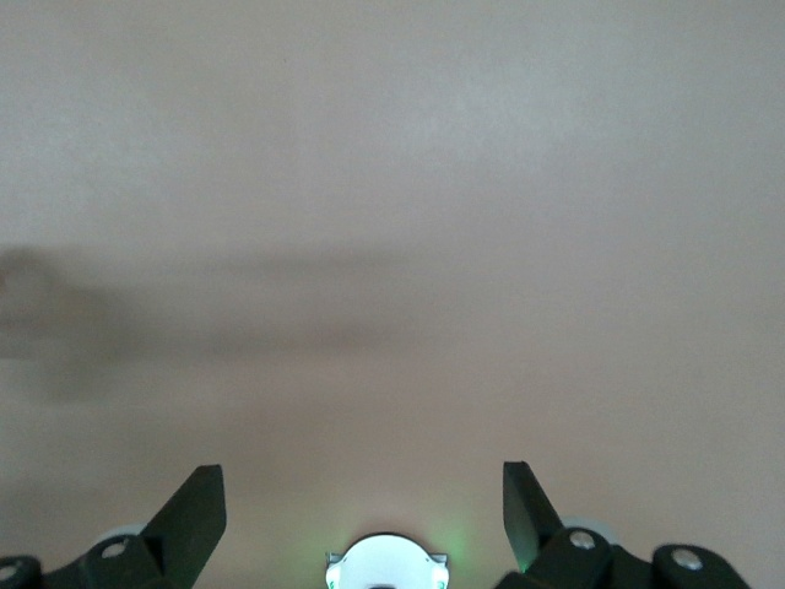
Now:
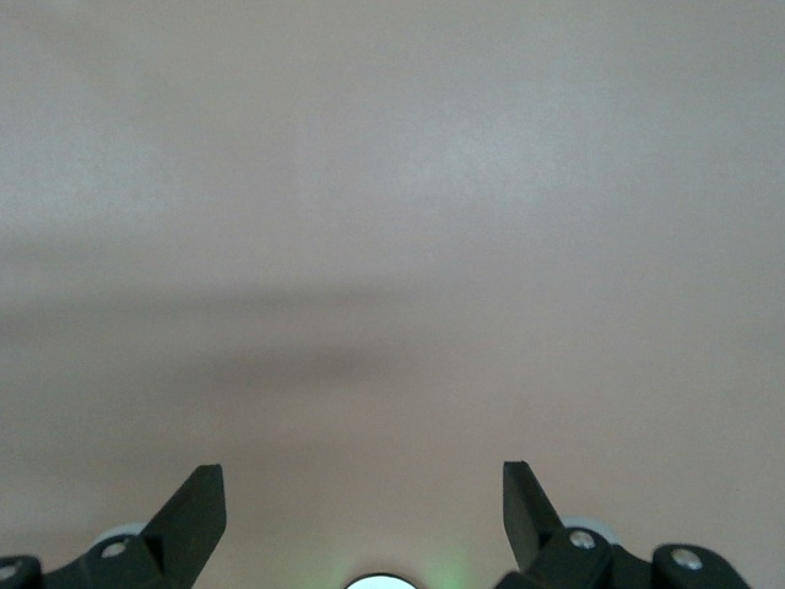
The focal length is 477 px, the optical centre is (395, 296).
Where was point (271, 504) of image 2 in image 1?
[275, 466]
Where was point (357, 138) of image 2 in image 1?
[359, 84]
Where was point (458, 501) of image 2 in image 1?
[463, 462]
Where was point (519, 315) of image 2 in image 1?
[529, 275]
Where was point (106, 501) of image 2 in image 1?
[109, 462]
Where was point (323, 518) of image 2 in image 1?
[327, 479]
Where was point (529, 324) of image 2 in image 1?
[539, 283]
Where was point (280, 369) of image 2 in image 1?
[281, 331]
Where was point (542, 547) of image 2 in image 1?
on the gripper
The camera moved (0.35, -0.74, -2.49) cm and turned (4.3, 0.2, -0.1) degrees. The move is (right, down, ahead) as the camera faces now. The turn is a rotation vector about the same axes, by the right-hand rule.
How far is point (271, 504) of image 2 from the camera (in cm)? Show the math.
In image 1: (275, 466)
Lens distortion: small
With the camera's turn undone = (275, 466) rotated by (-4.3, -0.2, 0.1) degrees = (269, 507)
Disparity in y = 507 - 504 = 3 px, too small to triangulate
Depth by eye ≈ 71.6 cm
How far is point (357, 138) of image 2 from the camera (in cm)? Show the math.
In image 1: (359, 84)
Lens distortion: small
With the camera's turn undone = (359, 84) rotated by (-4.3, -0.2, 0.1) degrees = (359, 125)
Disparity in y = 125 - 138 = -13 px
Pixels from centre = 125 - 296 = -171 px
Depth = (focal length * move down - pixels from centre * move ahead) / disparity = (477 * (-0.74) - (-171) * (-2.49)) / (-13) = (-352.98 - 425.79) / (-13) = -778.77 / (-13) = 59.9 cm
